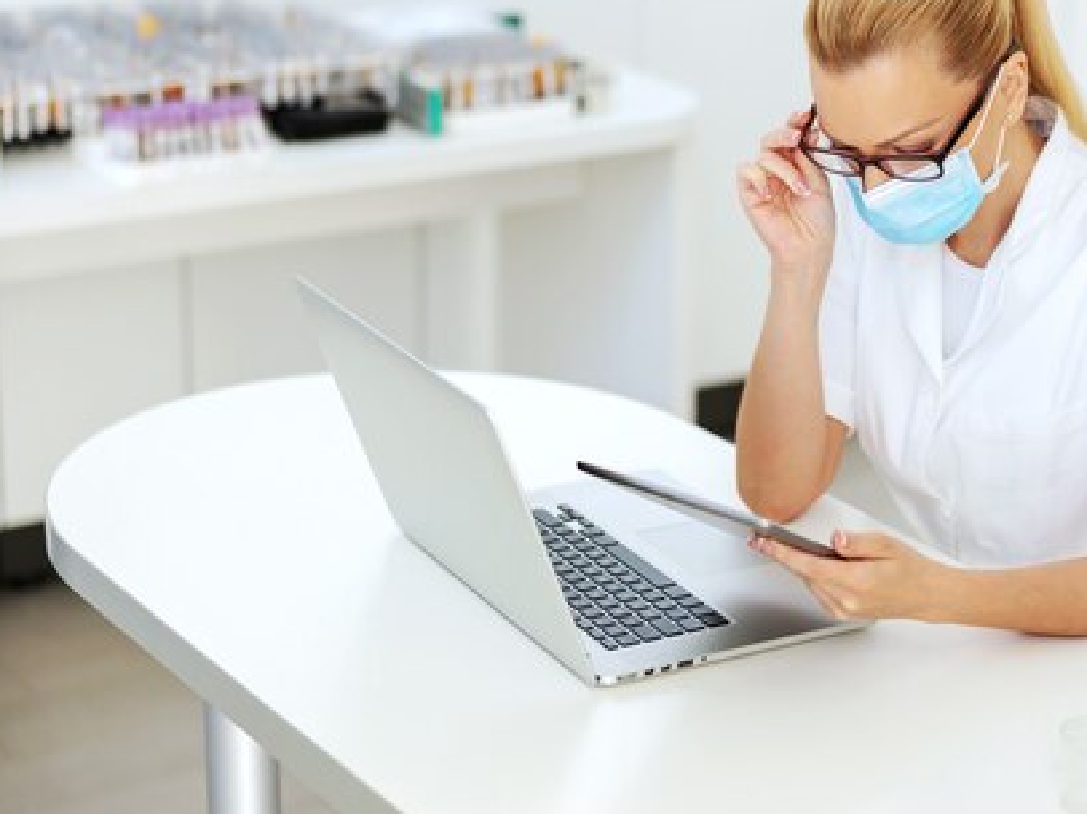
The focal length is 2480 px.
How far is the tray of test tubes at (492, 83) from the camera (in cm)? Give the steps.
Edge pixels: (396, 97), (587, 67)
Real size ≈ 26.6 cm
Apparent size = √((587 - 396)² + (97 - 67)²) = 193 px
Distance from the camera = focal length × real size / apparent size = 2480 × 26.6 / 193 = 341.8 cm
